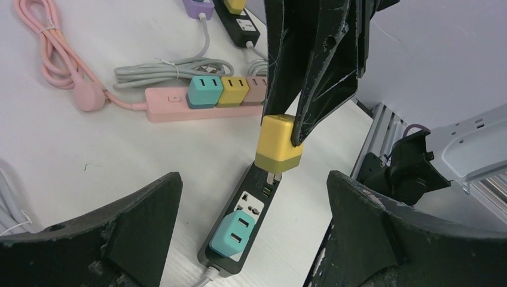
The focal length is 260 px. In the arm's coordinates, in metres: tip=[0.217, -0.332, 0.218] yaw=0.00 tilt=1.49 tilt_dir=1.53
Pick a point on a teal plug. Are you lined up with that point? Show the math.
Teal plug: pixel (231, 236)
Going straight down, the gripper lands at: (184, 251)
Offset right in the picture ≈ 0.032 m
Offset up in the picture ≈ 0.002 m
Picture right, in the arm's axes = (cos(yaw), sin(yaw)) = (cos(0.00), sin(0.00)) = (1.000, 0.000)
Picture up, in the arm's axes = (-sin(yaw), cos(yaw)) = (0.000, 1.000)
Move = offset right * picture right + offset up * picture up = 0.032 * (1.000, 0.000) + 0.002 * (0.000, 1.000) = (0.032, 0.002) m
Goal = tip + move = (0.217, -0.332) + (0.032, 0.002) = (0.249, -0.330) m
Distance to move = sqrt(0.032^2 + 0.002^2) = 0.032 m
Lined up (within 0.02 m)? 0.032 >= 0.02, so no
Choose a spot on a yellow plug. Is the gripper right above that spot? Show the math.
Yellow plug: pixel (277, 155)
Going straight down, the gripper lands at: (184, 251)
Offset right in the picture ≈ 0.032 m
Offset up in the picture ≈ 0.040 m
Picture right, in the arm's axes = (cos(yaw), sin(yaw)) = (cos(0.00), sin(0.00)) = (1.000, 0.000)
Picture up, in the arm's axes = (-sin(yaw), cos(yaw)) = (0.000, 1.000)
Move = offset right * picture right + offset up * picture up = 0.032 * (1.000, 0.000) + 0.040 * (0.000, 1.000) = (0.032, 0.040) m
Goal = tip + move = (0.217, -0.332) + (0.032, 0.040) = (0.249, -0.292) m
Distance to move = sqrt(0.032^2 + 0.040^2) = 0.051 m
Lined up (within 0.02 m)? 0.051 >= 0.02, so no
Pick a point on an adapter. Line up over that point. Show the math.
Adapter: pixel (250, 198)
Going straight down, the gripper lands at: (184, 251)
Offset right in the picture ≈ 0.071 m
Offset up in the picture ≈ 0.065 m
Picture right, in the arm's axes = (cos(yaw), sin(yaw)) = (cos(0.00), sin(0.00)) = (1.000, 0.000)
Picture up, in the arm's axes = (-sin(yaw), cos(yaw)) = (0.000, 1.000)
Move = offset right * picture right + offset up * picture up = 0.071 * (1.000, 0.000) + 0.065 * (0.000, 1.000) = (0.071, 0.065) m
Goal = tip + move = (0.217, -0.332) + (0.071, 0.065) = (0.288, -0.267) m
Distance to move = sqrt(0.071^2 + 0.065^2) = 0.096 m
Lined up before moving (within 0.02 m)? 0.096 >= 0.02, so no
